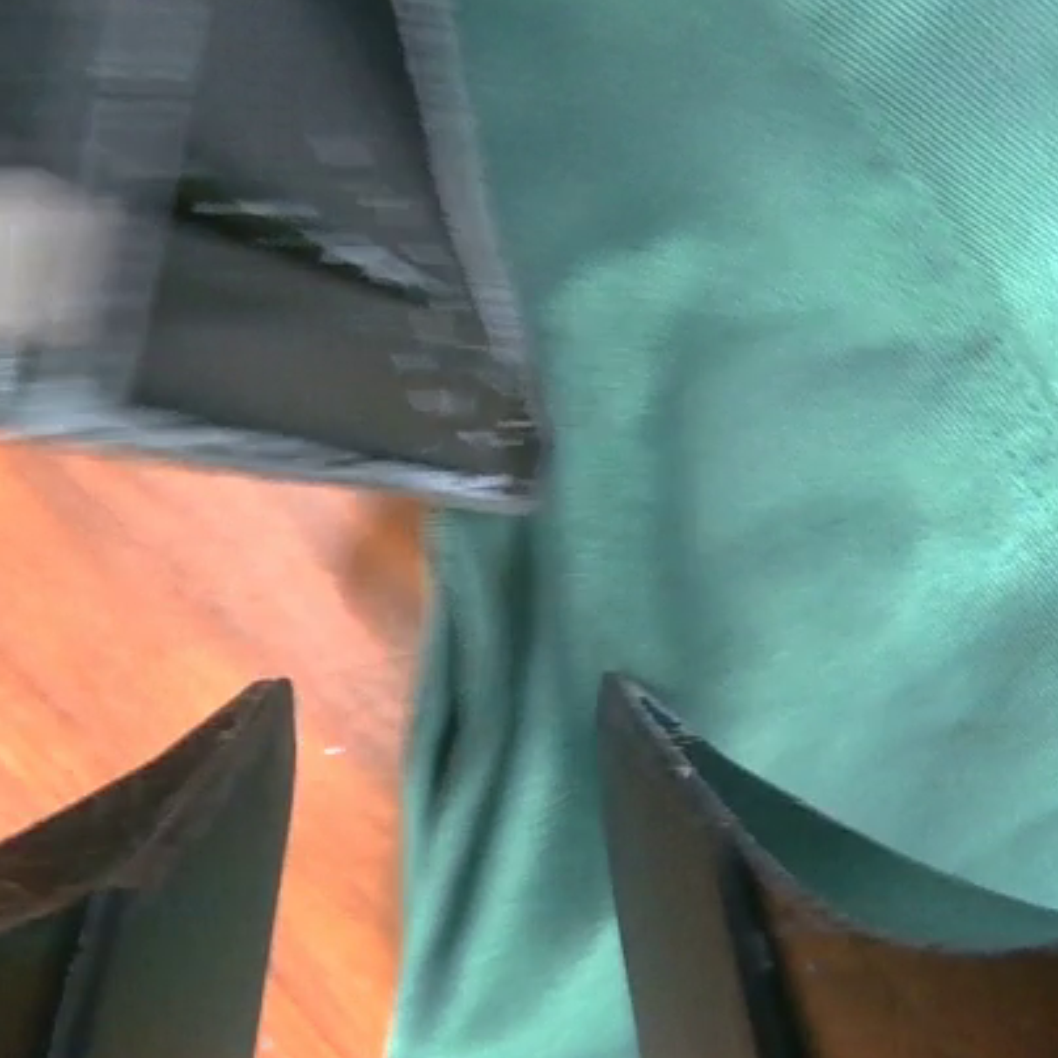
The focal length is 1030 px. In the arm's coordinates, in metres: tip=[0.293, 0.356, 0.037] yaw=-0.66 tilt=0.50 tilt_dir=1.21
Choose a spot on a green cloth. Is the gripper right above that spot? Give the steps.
Green cloth: at (886, 218)
Where the gripper would land: (465, 630)
Gap right in the picture ≈ 0.055 m
Gap up in the picture ≈ 0.066 m
Picture right, in the arm's axes = (cos(yaw), sin(yaw)) = (cos(-0.66), sin(-0.66)) = (0.790, -0.613)
Picture up, in the arm's axes = (-sin(yaw), cos(yaw)) = (0.613, 0.790)
Move = gap right × picture right + gap up × picture up = 0.055 × (0.790, -0.613) + 0.066 × (0.613, 0.790) = (0.084, 0.018) m
New position = tip + move = (0.293, 0.356) + (0.084, 0.018) = (0.377, 0.374) m
Distance to move = √(0.084² + 0.018²) = 0.086 m
Lined up (within 0.02 m)? 0.086 ≥ 0.02, so no
